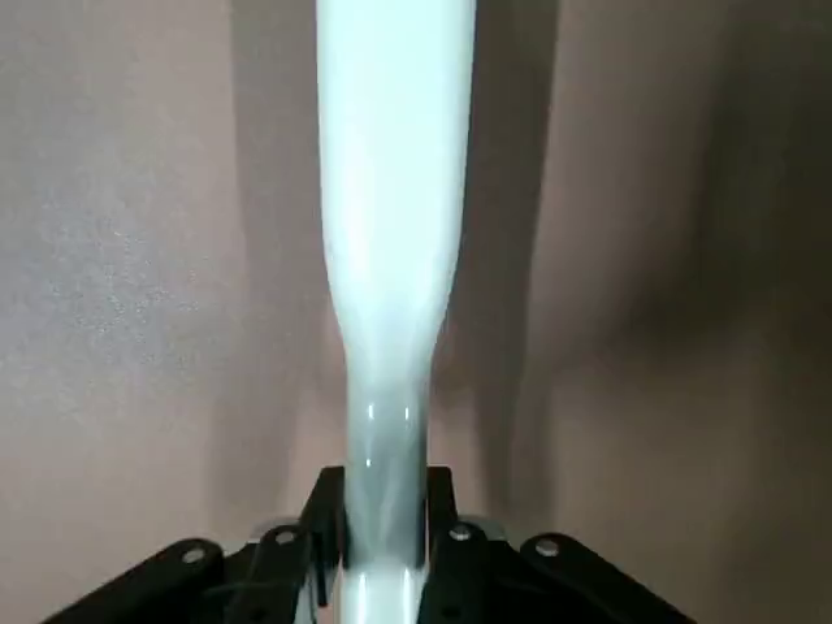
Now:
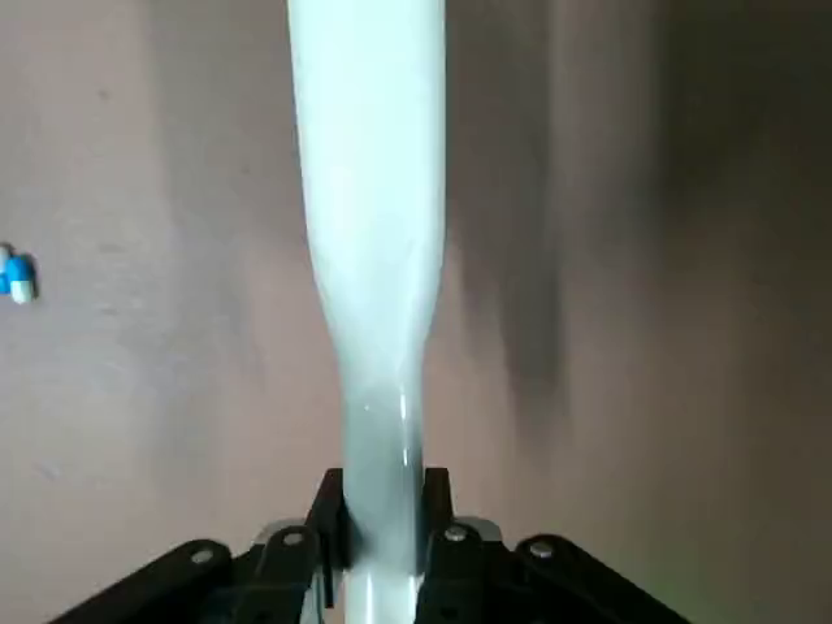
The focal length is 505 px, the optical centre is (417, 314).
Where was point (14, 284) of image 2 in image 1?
out of view
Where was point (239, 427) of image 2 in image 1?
[94, 382]
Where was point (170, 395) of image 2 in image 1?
[11, 327]
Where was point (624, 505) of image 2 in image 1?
hidden
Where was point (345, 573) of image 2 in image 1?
moved
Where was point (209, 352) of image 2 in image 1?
[67, 281]
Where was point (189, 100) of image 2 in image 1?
out of view
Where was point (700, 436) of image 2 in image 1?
[664, 493]
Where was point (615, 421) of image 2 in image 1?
[562, 457]
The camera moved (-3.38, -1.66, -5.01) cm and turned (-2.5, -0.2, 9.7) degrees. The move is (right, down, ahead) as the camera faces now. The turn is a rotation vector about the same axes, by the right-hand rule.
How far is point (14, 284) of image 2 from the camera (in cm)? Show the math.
Same point in image 1: out of view, so can't triangulate
Estimated depth ≈ 22.3 cm
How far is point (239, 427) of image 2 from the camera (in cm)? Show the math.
Same point in image 1: (94, 382)
Lens distortion: small
With the camera's turn undone = (94, 382) rotated by (2.5, 0.2, -9.7) degrees = (113, 412)
Shift in x = 113 − 239 = -126 px
Pixels from centre = 113 − 417 = -304 px
Depth = (focal length × move right − pixels from centre × move ahead) / shift = (505 × (-3.38) − (-304) × (-5.01)) / (-126) = (-1706.9 − 1523.04) / (-126) = -3229.94 / (-126) = 25.6 cm
